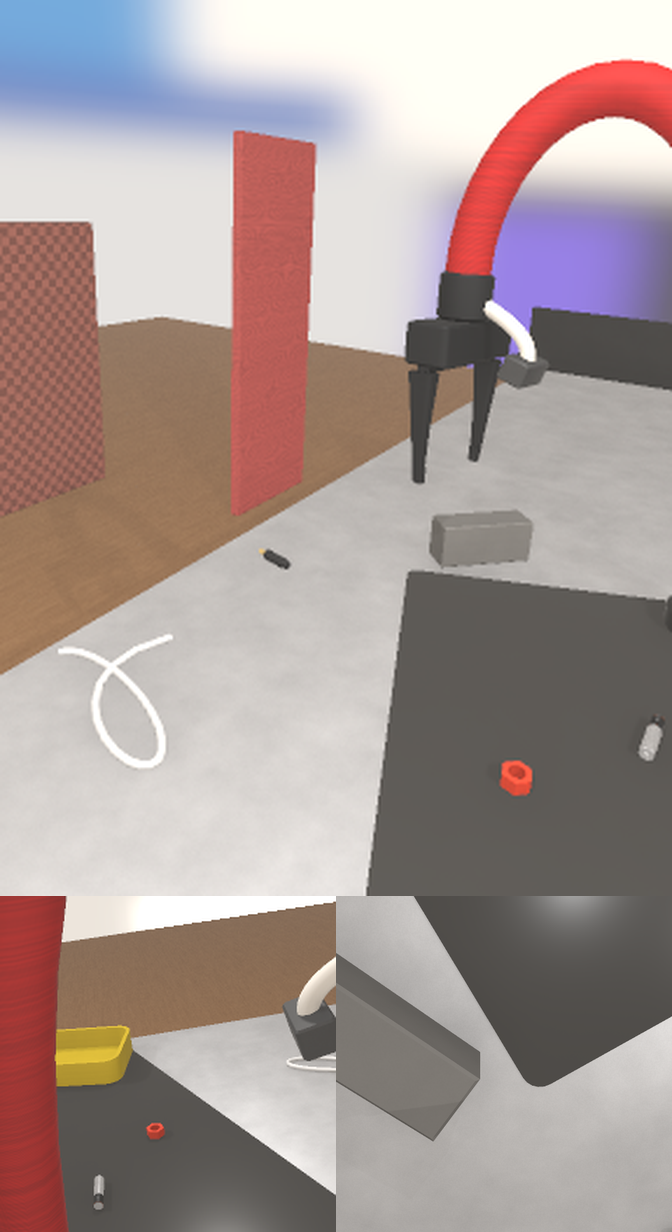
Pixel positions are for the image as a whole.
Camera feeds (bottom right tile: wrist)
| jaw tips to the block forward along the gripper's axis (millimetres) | 63 |
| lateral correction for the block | left |
